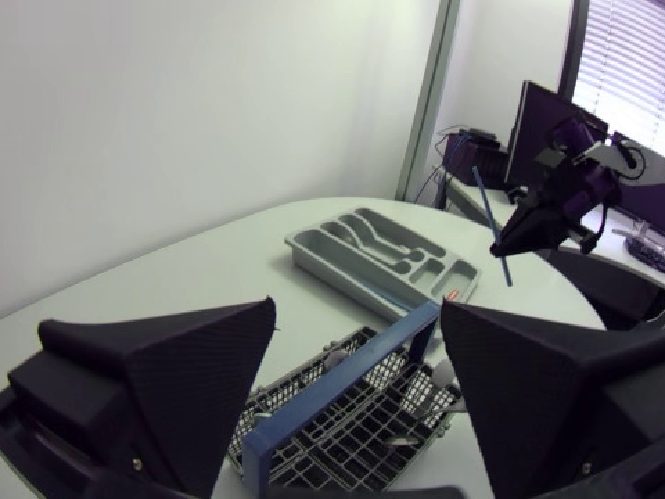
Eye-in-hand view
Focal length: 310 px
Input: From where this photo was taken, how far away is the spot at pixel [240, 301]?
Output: 21.4 inches
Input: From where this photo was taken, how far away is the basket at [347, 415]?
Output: 10.2 inches
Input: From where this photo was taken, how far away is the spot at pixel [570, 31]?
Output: 52.3 inches
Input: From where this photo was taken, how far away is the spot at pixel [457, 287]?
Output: 25.7 inches
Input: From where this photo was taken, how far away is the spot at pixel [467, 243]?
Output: 33.6 inches
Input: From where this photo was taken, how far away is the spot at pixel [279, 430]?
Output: 6.2 inches
